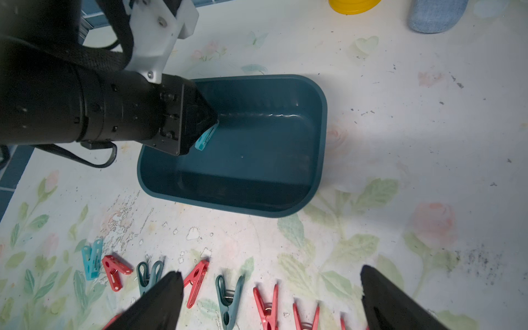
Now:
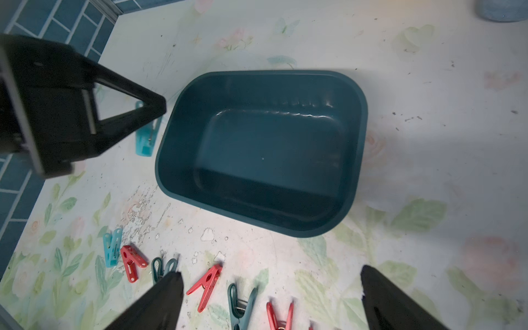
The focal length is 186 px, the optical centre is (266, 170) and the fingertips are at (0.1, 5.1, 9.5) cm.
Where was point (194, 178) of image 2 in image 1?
[177, 182]
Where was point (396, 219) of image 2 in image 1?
[360, 198]
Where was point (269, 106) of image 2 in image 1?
[245, 108]
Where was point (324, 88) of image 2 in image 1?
[291, 90]
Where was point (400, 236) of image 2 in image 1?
[364, 212]
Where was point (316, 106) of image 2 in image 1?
[286, 107]
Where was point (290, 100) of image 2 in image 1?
[263, 102]
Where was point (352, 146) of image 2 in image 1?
[317, 138]
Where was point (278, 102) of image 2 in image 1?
[253, 105]
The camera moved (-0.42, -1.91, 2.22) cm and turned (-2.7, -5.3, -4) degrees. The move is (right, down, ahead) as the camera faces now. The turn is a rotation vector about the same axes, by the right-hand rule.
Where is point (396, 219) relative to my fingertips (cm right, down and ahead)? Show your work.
Match in image 1: (360, 198)
Lens distortion: small
Without the rotation = (360, 198) rotated by (2.7, 5.3, 4) degrees = (380, 198)
Disparity in y = 198 - 219 = -21 px
Pixels from centre = 198 - 170 = 28 px
Depth = (focal length × move down - pixels from centre × move ahead) / disparity = (186 × (-1.91) - 28 × 2.22) / (-21) = (-355.26 - 62.16) / (-21) = -417.42 / (-21) = 19.9 cm
Right of the camera ≈ 14.0 cm
Down from the camera ≈ 4.9 cm
Offset = (right, down, depth) - fingertips = (14.0, 4.9, 19.9) - (0.1, 5.1, 9.5) = (13.9, -0.2, 10.4) cm
Between the fingers? no
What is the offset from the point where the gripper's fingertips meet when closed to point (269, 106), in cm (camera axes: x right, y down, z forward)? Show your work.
Match in image 1: (245, 108)
Lens distortion: small
Without the rotation = (245, 108) rotated by (2.7, 5.3, 4) degrees = (267, 98)
Disparity in y = 98 - 106 = -8 px, too small to triangulate
Estimated depth ≈ 28.1 cm
Right of the camera ≈ 0.6 cm
Down from the camera ≈ -9.1 cm
Offset = (right, down, depth) - fingertips = (0.6, -9.1, 28.1) - (0.1, 5.1, 9.5) = (0.5, -14.2, 18.6) cm
Between the fingers? no
